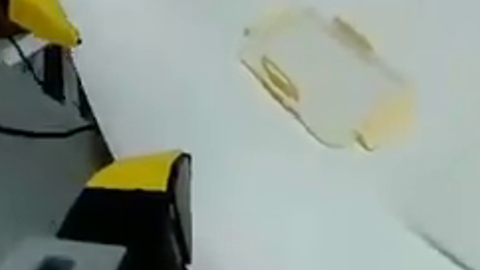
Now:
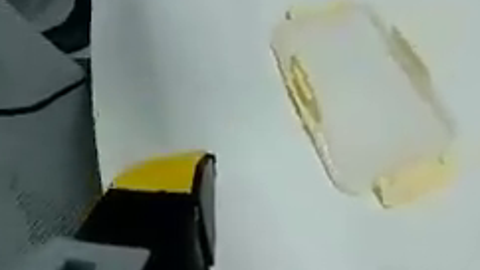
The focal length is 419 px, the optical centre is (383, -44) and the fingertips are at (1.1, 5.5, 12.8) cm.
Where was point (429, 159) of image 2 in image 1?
[392, 108]
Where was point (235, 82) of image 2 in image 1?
[217, 92]
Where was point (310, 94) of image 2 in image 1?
[286, 80]
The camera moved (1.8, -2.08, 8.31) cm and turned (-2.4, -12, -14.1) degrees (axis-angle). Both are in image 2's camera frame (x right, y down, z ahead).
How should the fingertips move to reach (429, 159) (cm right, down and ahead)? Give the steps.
Match in image 1: (392, 108)
Lens distortion: too large to triangulate
Estimated depth ≈ 29.1 cm
Right of the camera ≈ 3.5 cm
Down from the camera ≈ 15.4 cm
From the fingertips = (right, down, depth) - fingertips = (3.5, 15.4, 29.1) - (1.1, 5.5, 12.8) = (2.4, 9.9, 16.3) cm
Is that point where the fingertips would close? no
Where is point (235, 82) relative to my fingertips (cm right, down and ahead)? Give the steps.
Match in image 1: (217, 92)
Lens distortion: too large to triangulate
Estimated depth ≈ 32.2 cm
Right of the camera ≈ -12.3 cm
Down from the camera ≈ 10.5 cm
From the fingertips = (right, down, depth) - fingertips = (-12.3, 10.5, 32.2) - (1.1, 5.5, 12.8) = (-13.4, 5.0, 19.4) cm
Is that point where the fingertips would close? no
